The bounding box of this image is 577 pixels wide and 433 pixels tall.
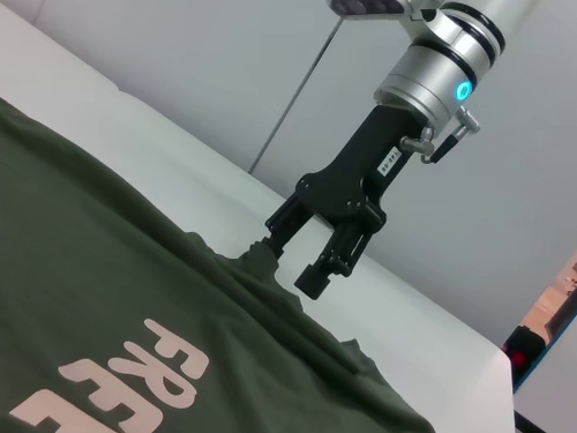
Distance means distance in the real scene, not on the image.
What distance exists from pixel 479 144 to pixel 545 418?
1779mm

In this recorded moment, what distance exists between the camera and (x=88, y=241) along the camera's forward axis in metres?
0.467

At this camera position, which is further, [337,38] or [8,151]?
[337,38]

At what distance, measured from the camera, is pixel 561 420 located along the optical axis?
2.333m

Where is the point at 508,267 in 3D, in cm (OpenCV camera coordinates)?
(25.8, 6.0, 85.1)

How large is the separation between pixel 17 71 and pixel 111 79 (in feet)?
0.728

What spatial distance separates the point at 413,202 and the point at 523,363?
1.702 meters

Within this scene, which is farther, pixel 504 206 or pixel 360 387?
pixel 504 206

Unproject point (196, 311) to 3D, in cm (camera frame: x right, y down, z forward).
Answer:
(-6.1, 6.3, 46.5)

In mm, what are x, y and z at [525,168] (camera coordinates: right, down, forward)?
(273, -56, 832)

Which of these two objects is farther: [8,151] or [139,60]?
[139,60]

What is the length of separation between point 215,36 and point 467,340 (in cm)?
48.2

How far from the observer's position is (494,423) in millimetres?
610

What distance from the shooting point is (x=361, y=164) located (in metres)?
0.517

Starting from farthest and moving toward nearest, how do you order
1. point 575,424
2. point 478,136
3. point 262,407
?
point 575,424
point 478,136
point 262,407

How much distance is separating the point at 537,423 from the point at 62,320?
2.269 meters

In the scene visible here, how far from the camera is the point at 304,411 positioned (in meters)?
0.430

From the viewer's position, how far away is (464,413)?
0.589 metres

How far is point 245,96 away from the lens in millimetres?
902

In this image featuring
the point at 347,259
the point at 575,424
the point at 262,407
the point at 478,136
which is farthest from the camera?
the point at 575,424

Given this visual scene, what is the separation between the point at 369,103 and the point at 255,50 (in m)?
0.161

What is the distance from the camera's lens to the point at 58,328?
36.5 centimetres

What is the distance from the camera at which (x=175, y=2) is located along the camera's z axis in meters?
0.908
